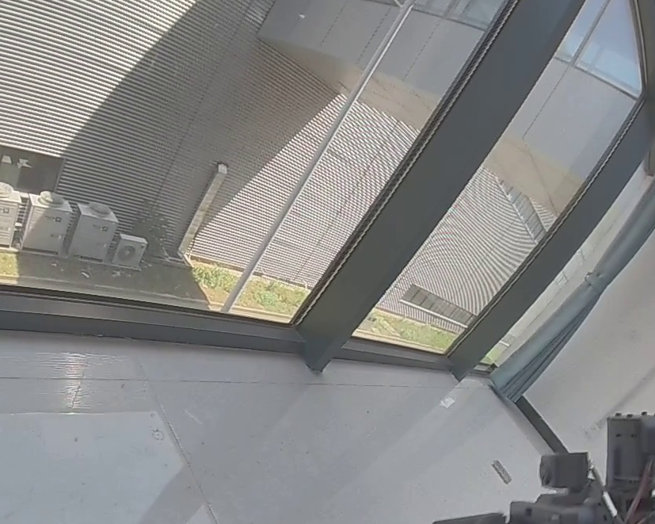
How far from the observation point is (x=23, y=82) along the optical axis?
0.55 metres

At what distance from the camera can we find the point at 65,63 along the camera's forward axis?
58.8cm

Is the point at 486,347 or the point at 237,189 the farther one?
the point at 486,347

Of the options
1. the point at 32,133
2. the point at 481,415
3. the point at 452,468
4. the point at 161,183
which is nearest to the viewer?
the point at 32,133

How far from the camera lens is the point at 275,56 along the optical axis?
84.6 cm

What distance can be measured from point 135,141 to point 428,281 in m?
1.35

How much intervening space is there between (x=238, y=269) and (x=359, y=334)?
2.507 feet

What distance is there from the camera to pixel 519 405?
3.00 metres

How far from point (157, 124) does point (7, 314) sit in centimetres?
47.1

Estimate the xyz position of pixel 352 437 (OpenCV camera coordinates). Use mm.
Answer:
(91, 487, 1142)

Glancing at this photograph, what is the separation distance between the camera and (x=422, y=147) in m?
1.27

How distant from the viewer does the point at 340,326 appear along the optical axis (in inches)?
51.60

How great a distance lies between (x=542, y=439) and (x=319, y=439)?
2.54 metres

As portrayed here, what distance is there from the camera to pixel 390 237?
50.34 inches

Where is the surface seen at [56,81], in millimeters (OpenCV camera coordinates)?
(-410, -333, 592)

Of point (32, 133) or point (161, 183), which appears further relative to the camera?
point (161, 183)

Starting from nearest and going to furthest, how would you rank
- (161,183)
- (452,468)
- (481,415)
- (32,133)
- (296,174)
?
1. (32,133)
2. (161,183)
3. (296,174)
4. (452,468)
5. (481,415)

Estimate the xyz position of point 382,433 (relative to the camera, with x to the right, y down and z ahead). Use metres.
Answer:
(0.197, 0.526, 1.282)

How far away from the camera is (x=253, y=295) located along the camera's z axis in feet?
3.93

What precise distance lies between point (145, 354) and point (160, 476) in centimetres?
34.0

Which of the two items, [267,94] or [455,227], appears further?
[455,227]

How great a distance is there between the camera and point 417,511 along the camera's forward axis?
104.7cm

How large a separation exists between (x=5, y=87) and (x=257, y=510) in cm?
88.2
